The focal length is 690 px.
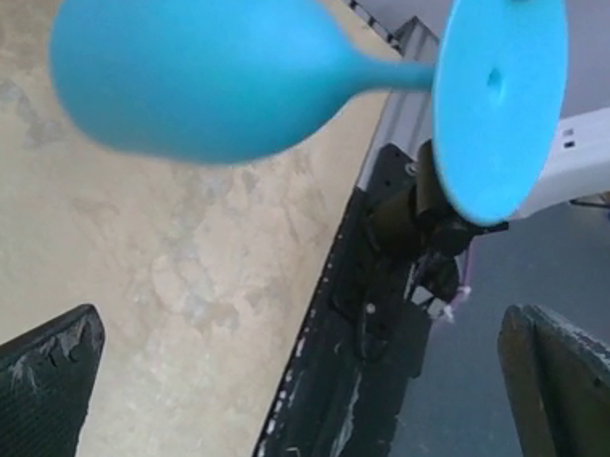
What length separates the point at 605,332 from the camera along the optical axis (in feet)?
2.715

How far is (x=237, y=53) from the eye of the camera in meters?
0.216

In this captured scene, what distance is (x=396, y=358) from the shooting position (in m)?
0.614

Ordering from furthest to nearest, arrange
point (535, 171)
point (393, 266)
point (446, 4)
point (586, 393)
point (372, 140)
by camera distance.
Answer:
point (446, 4) → point (372, 140) → point (393, 266) → point (535, 171) → point (586, 393)

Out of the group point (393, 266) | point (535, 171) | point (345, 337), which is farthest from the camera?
point (393, 266)

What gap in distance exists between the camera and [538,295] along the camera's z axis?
76.9 cm

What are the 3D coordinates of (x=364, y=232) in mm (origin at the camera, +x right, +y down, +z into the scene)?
(56, 3, 639)

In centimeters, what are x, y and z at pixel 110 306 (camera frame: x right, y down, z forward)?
(-13.3, 5.3, 48.8)

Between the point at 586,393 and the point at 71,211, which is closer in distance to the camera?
the point at 586,393

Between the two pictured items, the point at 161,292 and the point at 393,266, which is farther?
the point at 393,266

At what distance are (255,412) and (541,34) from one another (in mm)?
400

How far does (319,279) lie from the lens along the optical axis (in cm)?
60.4

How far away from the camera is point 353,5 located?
78.7cm

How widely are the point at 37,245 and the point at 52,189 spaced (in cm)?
4.3

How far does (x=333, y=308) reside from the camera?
59.4cm

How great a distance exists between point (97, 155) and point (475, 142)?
395mm

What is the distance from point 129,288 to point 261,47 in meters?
0.321

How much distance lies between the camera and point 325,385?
56.6cm

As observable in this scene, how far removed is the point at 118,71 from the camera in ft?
0.772

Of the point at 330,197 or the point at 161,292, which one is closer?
the point at 161,292

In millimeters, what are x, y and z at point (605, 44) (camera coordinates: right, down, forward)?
(334, -204, 739)

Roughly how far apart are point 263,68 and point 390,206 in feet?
1.367

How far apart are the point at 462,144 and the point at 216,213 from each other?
1.333 ft
